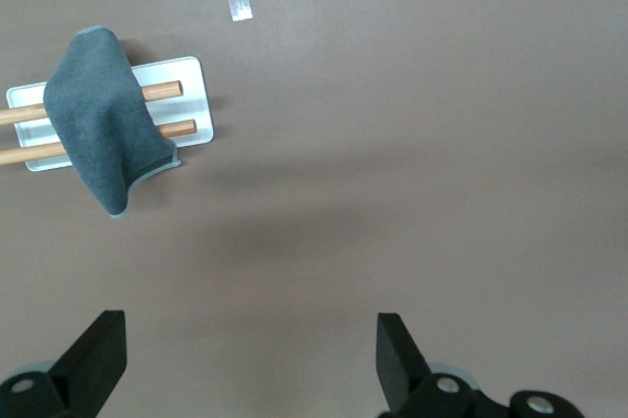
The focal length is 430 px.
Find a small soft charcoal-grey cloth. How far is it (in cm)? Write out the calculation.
Pixel: (114, 144)
Opposite edges: (67, 51), (138, 182)
Size in pixels = sqrt((138 - 67)^2 + (182 - 51)^2) = 149 px
Physical size ≈ 15.4 cm
Distance from the camera = focal length * physical size / size in pixels = 430 * 15.4 / 149 = 44.4 cm
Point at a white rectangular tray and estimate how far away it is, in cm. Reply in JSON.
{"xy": [190, 105], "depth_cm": 52.1}
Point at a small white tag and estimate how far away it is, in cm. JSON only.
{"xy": [238, 1], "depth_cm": 50.2}
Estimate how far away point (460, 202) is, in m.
0.549
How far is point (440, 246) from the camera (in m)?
0.561
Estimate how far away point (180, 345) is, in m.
0.586
